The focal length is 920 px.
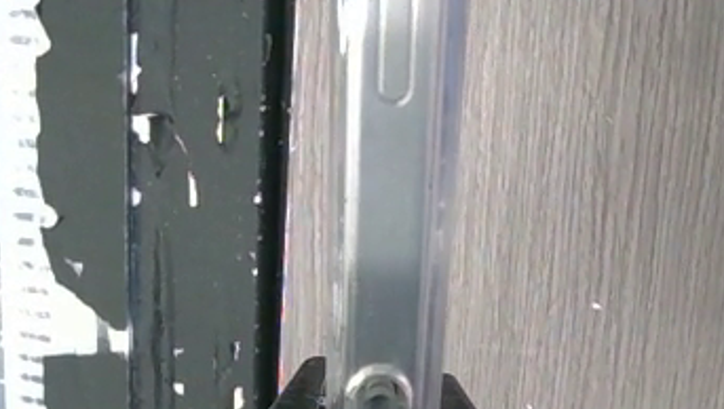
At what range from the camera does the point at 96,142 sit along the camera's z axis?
398 mm

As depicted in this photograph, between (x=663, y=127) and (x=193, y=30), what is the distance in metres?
0.189

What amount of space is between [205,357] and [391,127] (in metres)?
0.338

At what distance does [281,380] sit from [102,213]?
0.106 meters

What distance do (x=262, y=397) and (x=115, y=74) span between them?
15.0 centimetres

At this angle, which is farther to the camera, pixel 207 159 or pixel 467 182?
pixel 207 159

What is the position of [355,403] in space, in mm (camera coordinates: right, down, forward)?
(-1, 19, 84)

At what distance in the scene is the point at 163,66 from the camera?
38.6 centimetres

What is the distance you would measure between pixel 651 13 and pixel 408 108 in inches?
10.87

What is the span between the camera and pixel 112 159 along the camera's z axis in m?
0.396

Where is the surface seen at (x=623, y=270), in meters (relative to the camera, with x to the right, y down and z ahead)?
(0.099, 0.025, 0.340)

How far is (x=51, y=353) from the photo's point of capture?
420 millimetres

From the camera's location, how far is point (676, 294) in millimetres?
335

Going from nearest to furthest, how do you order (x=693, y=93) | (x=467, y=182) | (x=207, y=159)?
(x=693, y=93)
(x=467, y=182)
(x=207, y=159)

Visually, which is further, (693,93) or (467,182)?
(467,182)

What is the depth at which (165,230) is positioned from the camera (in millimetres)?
395

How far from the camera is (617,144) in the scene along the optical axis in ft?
1.098

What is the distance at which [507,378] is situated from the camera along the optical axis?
0.359 metres

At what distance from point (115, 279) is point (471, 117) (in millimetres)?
173

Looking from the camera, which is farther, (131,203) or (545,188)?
(131,203)

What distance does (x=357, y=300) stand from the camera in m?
0.081

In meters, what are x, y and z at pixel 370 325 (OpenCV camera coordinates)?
(0.001, 0.011, 0.081)

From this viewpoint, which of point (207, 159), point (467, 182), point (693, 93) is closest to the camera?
point (693, 93)
